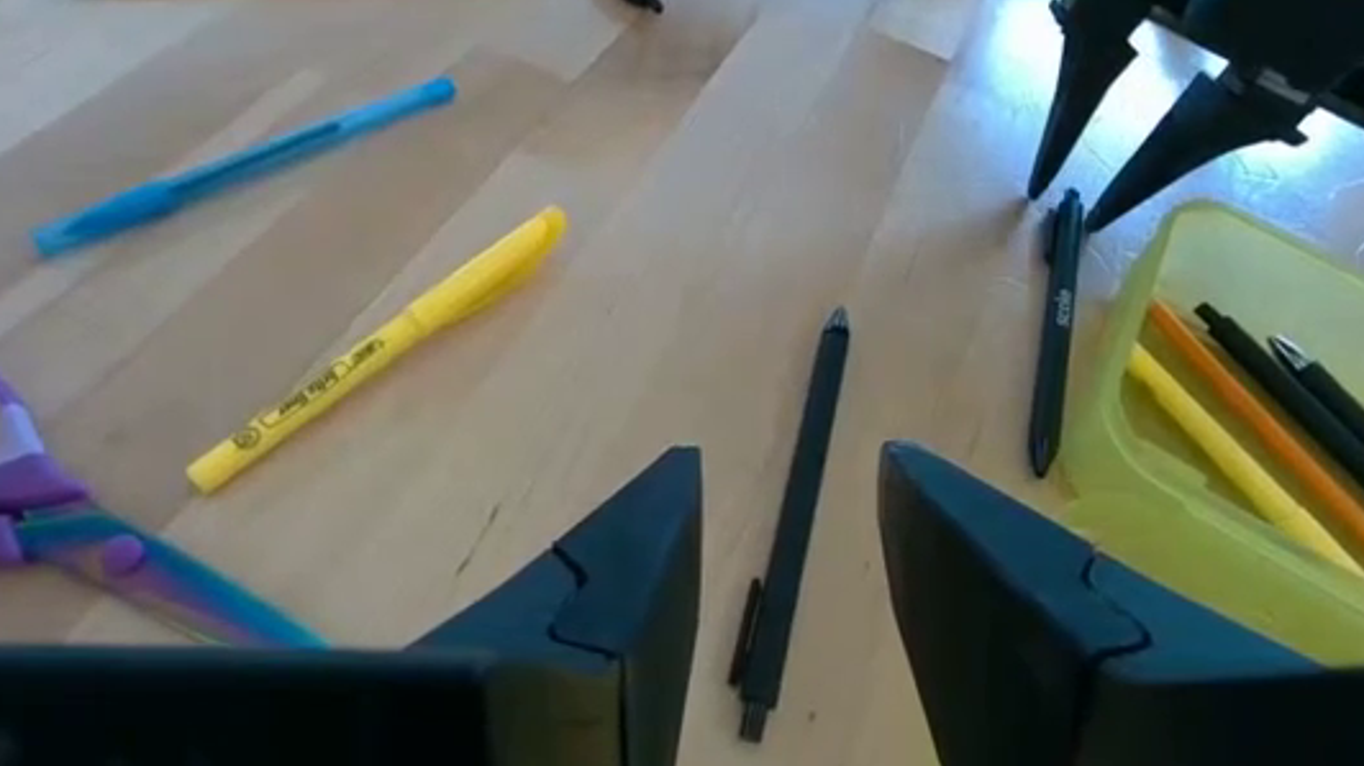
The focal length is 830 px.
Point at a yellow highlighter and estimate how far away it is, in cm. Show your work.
Pixel: (385, 347)
Edge pixels: (189, 479), (564, 225)
Apparent size = sqrt((564 - 189)^2 + (479 - 225)^2) = 453 px
True size ≈ 13.9 cm
Distance from the camera = focal length * true size / apparent size = 830 * 13.9 / 453 = 25.5 cm
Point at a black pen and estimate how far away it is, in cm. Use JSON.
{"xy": [796, 516], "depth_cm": 25.0}
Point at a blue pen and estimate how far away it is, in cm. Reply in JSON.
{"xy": [244, 157], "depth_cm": 29.4}
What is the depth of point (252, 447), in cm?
23.2
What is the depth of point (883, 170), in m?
0.357
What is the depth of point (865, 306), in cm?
31.0
